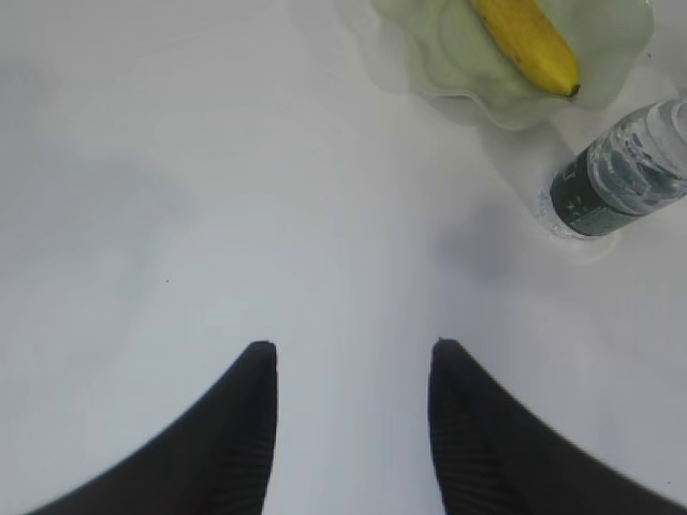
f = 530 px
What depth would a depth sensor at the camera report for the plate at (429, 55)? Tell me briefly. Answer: The plate sits 45 cm from the camera.
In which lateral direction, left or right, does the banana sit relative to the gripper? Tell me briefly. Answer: Measured against the claw, the banana lies right.
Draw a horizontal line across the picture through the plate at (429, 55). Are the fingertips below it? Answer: Yes.
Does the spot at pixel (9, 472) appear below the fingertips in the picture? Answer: Yes.
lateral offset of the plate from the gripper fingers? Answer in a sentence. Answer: The left/right displacement of the plate relative to the tool tip is 7 cm to the right.
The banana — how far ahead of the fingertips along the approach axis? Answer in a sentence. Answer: The forward distance from the fingertips along the gripper's axis to the banana is 34 cm.
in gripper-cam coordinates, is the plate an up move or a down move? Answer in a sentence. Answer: To aim directly at the plate, the end effector must shift, in its own camera frame, up.
